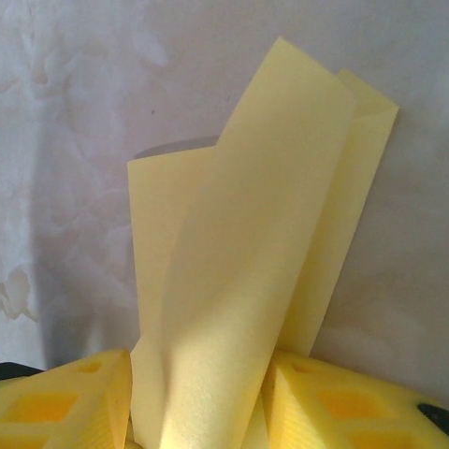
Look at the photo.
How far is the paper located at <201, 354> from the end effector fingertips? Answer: Something like 0.4 centimeters.
